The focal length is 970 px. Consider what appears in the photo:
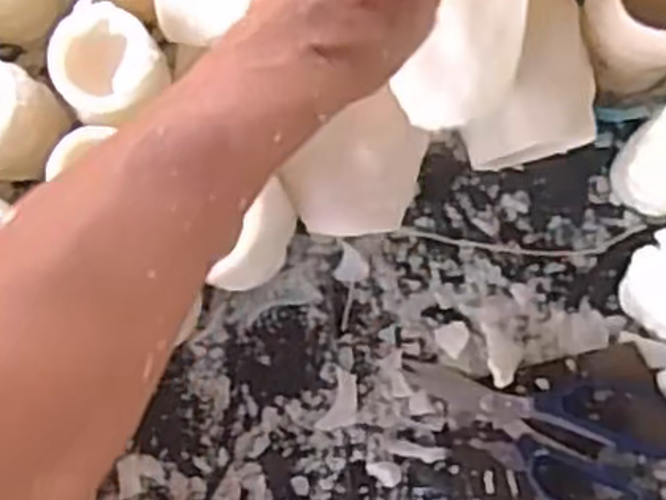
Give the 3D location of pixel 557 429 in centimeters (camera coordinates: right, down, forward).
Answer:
(13.4, 10.9, 59.9)

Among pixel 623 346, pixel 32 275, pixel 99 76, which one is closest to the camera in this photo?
pixel 32 275

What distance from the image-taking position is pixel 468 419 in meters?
0.61

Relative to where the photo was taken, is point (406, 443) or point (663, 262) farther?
point (406, 443)

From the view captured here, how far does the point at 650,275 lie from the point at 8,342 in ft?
1.28

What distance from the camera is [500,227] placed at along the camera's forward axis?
636 millimetres

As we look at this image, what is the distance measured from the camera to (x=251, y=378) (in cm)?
62.6

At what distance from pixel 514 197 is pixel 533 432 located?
14.9 centimetres

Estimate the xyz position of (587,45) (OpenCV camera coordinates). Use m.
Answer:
(0.145, -0.116, 0.593)

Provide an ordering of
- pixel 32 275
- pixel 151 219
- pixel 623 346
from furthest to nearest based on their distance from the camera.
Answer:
pixel 623 346 > pixel 151 219 > pixel 32 275

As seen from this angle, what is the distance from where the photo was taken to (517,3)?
54.9 centimetres

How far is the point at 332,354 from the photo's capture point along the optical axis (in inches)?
24.69

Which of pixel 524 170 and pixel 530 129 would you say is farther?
pixel 524 170

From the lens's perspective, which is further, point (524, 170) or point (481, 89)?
point (524, 170)

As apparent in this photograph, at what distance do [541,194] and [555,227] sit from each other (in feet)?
0.08

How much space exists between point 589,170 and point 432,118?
129mm

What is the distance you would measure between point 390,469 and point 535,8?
0.933ft

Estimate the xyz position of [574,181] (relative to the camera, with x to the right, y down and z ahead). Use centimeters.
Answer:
(14.9, -4.1, 63.5)

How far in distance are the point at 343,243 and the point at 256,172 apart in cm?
25.8

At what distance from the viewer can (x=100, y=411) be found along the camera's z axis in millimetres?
319

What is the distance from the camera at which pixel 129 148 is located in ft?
1.17

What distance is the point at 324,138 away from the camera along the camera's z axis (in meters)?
0.57

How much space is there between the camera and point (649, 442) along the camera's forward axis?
592mm
